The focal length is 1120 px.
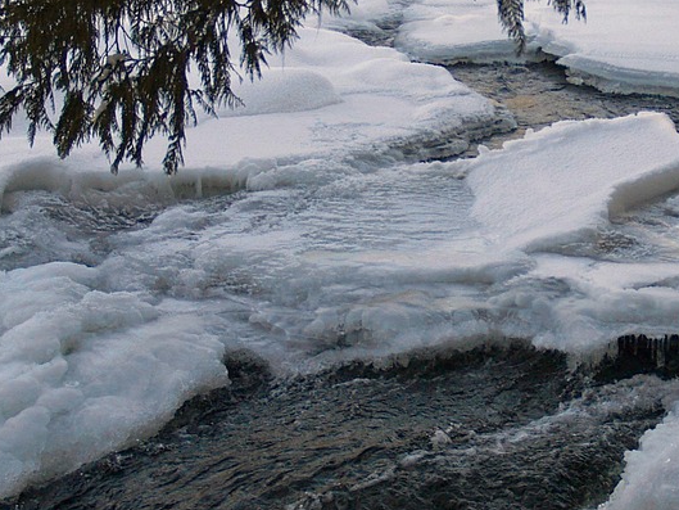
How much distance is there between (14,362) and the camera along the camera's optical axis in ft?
20.2

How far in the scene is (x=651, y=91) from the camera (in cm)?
1152

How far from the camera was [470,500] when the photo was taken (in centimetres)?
503

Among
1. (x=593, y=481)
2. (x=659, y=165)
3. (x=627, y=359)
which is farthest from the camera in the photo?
(x=659, y=165)

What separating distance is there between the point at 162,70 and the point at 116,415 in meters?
2.33

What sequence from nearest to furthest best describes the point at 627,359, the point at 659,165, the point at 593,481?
the point at 593,481 → the point at 627,359 → the point at 659,165

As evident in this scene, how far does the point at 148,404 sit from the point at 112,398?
0.59ft

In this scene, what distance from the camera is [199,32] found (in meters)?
4.00

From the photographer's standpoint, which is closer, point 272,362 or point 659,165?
point 272,362

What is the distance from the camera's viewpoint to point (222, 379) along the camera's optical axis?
6.20 m

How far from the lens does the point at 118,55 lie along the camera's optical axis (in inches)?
165

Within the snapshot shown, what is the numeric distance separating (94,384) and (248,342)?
900 millimetres

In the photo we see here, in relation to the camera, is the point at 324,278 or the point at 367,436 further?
the point at 324,278

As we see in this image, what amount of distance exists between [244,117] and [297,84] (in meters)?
0.89

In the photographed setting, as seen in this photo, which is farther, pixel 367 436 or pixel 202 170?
pixel 202 170

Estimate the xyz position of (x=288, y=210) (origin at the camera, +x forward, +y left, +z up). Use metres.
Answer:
(8.27, 0.36, 0.33)

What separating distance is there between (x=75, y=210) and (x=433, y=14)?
322 inches

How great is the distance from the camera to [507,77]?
12273mm

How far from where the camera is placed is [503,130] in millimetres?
10220

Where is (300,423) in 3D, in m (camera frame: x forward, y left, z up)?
(5.78, 0.18, -0.84)

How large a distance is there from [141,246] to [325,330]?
1.78 m

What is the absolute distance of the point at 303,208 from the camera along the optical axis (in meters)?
8.29

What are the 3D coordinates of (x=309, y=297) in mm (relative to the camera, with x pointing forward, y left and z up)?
(6902, 166, -250)
